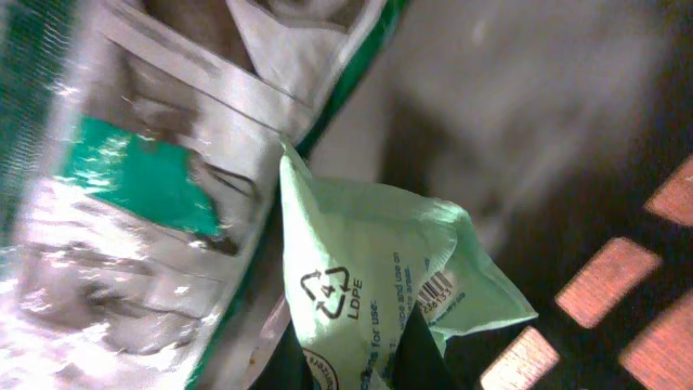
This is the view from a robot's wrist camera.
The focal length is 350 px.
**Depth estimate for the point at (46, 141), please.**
85 millimetres

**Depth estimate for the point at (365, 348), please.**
67 millimetres

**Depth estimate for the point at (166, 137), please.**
94 millimetres

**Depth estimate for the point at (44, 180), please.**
88 millimetres

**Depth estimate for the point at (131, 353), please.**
109 millimetres

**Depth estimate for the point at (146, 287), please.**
104 millimetres

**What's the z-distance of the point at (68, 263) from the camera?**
98 millimetres

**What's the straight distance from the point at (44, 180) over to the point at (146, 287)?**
39 millimetres

